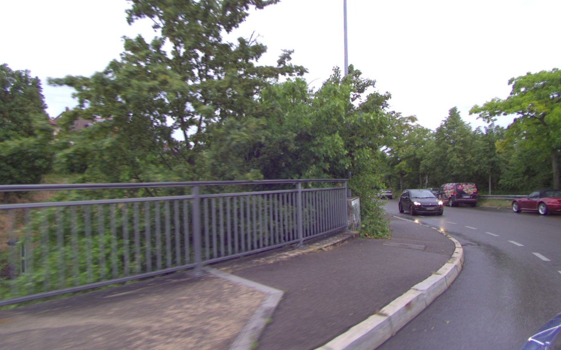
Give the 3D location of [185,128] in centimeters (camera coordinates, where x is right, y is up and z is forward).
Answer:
(-224, 106, 806)

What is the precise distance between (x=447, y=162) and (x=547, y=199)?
17672mm

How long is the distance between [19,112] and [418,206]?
36227 mm

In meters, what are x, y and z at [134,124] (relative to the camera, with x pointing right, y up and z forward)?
(-2.73, 0.92, 6.33)

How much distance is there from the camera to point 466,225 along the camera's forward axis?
13.6m

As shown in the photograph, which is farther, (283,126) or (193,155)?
(283,126)

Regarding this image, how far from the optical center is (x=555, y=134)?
19.1 m

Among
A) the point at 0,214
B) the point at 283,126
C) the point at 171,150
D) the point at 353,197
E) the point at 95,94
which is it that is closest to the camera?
the point at 0,214

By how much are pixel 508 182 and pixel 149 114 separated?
1348 inches

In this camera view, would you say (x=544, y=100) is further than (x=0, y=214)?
Yes

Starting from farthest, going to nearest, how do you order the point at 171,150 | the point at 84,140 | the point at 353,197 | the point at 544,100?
the point at 544,100 → the point at 353,197 → the point at 171,150 → the point at 84,140

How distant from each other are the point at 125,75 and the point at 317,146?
4.63 m

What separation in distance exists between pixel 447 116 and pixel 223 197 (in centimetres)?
3580

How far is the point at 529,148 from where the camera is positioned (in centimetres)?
2458

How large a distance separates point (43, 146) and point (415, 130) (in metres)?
45.1

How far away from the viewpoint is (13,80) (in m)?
30.6

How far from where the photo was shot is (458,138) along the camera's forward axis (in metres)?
34.0

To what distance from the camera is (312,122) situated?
25.7ft

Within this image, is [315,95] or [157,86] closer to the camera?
[157,86]

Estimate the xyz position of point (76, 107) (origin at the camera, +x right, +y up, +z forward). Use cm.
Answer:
(-369, 117, 605)

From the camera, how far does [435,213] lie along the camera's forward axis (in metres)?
19.5

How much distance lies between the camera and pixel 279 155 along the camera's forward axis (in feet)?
27.6

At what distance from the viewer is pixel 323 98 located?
868cm
